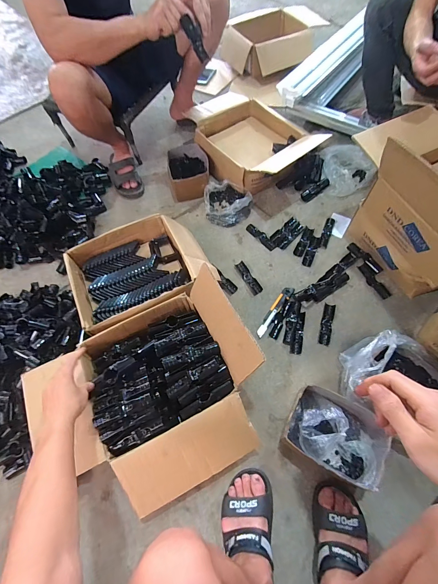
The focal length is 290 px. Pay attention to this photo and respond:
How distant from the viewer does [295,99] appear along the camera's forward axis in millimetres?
1056

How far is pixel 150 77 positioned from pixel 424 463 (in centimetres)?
132.3

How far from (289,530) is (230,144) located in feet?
3.900

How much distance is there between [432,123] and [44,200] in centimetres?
121.9

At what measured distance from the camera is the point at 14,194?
1014mm

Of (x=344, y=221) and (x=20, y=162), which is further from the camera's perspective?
(x=20, y=162)

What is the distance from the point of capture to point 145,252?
3.034 ft

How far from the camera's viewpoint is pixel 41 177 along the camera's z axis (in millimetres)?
1096

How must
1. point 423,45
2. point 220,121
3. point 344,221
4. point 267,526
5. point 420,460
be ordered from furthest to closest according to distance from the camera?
1. point 220,121
2. point 344,221
3. point 423,45
4. point 267,526
5. point 420,460

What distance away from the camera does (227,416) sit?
63.4 centimetres

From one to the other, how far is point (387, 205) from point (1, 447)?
1.167m

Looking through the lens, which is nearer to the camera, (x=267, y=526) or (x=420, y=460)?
(x=420, y=460)

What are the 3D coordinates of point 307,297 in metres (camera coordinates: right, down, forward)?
(0.270, 0.017, 0.868)

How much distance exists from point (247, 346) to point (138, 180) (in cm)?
88.5

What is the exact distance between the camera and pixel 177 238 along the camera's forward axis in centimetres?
85.1

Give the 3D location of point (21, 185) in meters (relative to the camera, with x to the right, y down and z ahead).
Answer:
(-0.712, -0.385, 1.027)

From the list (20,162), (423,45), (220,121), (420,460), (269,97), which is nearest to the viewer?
(420,460)

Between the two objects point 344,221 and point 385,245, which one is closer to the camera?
point 385,245

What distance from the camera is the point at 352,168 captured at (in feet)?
3.686

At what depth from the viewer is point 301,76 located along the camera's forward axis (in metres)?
1.075

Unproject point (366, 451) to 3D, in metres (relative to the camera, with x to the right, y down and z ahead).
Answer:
(0.339, 0.368, 0.657)

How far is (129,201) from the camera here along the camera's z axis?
1.120 meters

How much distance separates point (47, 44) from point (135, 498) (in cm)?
115.6
